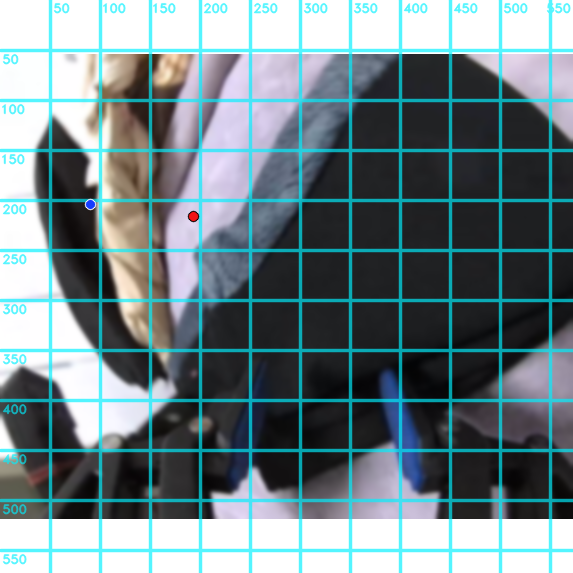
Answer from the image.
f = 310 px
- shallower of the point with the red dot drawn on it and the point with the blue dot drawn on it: The point with the red dot drawn on it
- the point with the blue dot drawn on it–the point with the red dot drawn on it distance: 23.5 cm
